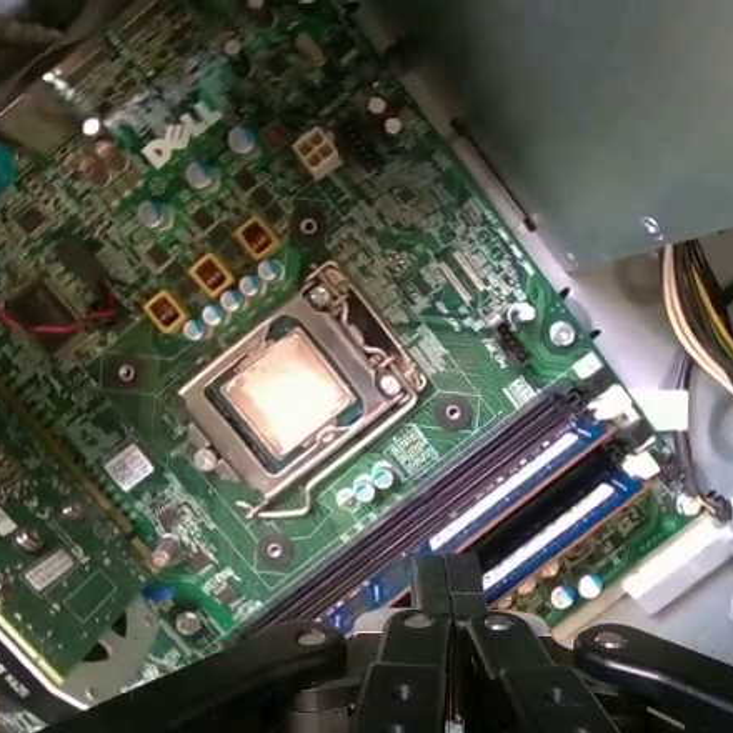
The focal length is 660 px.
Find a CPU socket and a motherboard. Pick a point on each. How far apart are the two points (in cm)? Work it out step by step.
CPU socket: pixel (322, 375), depth ≈ 20.8 cm
Motherboard: pixel (242, 357), depth ≈ 20.7 cm
Offset in the image plane ≈ 2.6 cm
Depth offset = 20.8 - 20.7 = 0.1 cm
Straight-line distance = √(offset in the image plane² + depth offset²) = √(2.6² + 0.1²) = 2.6 cm
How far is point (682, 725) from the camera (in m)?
0.099
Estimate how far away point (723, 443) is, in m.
0.231
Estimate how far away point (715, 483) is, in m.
0.231
